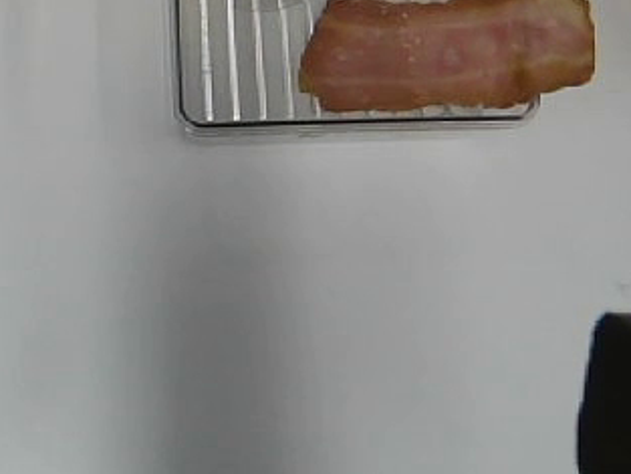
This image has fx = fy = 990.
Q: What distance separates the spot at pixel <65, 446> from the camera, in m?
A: Roughly 0.371 m
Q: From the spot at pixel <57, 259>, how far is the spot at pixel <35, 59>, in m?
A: Roughly 0.081 m
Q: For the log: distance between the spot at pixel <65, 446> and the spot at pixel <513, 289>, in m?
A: Roughly 0.185 m
